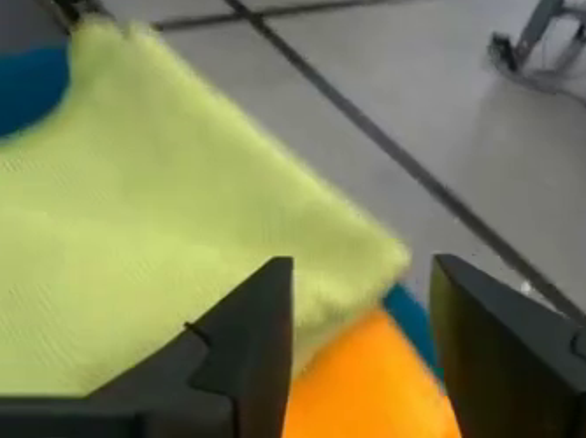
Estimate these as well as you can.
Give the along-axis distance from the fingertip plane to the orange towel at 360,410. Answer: 0.039 m
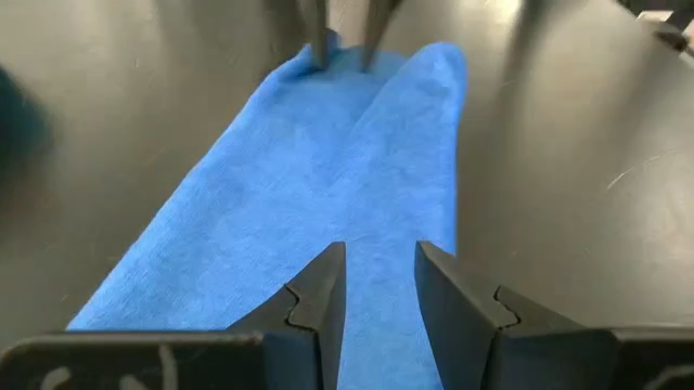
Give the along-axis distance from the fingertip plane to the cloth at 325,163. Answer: 0.094 m
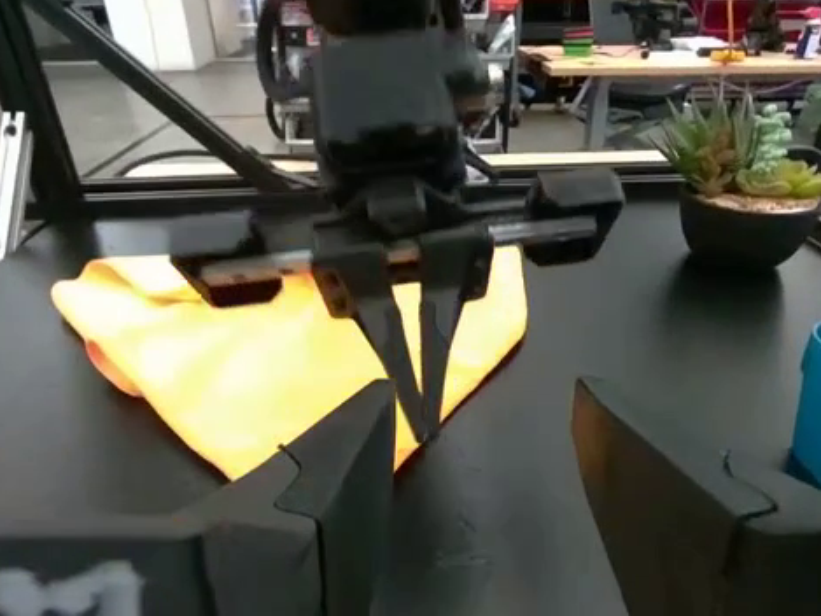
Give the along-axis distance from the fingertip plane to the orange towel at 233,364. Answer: 0.201 m
